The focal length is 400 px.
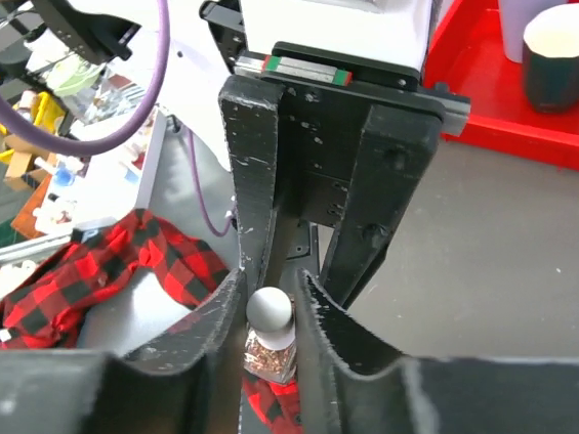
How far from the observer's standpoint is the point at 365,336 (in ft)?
0.28

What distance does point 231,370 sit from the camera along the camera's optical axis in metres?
0.08

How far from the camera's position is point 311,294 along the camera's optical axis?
114mm

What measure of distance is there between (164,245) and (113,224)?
20.8 centimetres

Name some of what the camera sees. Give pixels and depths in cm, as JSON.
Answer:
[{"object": "tray", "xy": [528, 117], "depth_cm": 55.4}, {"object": "cap", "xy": [270, 309], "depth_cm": 13.1}]

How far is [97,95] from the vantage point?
0.89 metres

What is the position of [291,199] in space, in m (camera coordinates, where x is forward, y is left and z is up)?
(0.175, -0.001, 0.008)

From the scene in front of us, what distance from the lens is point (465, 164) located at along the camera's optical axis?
0.56m

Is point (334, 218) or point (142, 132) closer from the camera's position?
point (334, 218)

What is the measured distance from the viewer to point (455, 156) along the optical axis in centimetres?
57.3

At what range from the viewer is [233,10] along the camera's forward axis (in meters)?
0.24

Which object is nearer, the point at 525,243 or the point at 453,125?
the point at 453,125

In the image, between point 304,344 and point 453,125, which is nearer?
point 304,344

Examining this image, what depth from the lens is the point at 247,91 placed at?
5.01 inches

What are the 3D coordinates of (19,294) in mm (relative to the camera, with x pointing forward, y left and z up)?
(672, 463, -133)

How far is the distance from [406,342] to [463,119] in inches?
16.21

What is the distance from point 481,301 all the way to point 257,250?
1.324ft

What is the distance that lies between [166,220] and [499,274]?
51.1 centimetres
